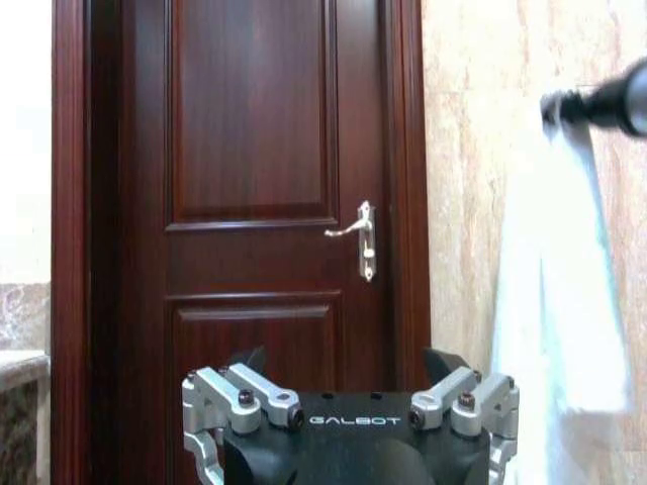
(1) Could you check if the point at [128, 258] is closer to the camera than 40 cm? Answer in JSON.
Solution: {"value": false}
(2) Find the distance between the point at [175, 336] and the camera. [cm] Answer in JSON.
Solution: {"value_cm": 83.1}
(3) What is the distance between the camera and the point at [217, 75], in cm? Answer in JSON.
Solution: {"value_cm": 85.2}
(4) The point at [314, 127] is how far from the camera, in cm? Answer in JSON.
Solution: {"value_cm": 84.1}
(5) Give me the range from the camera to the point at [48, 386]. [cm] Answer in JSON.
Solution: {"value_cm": 72.2}
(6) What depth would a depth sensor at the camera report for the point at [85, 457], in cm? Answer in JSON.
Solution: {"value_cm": 72.5}
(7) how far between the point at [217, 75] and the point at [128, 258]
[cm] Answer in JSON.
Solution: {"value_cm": 41.7}
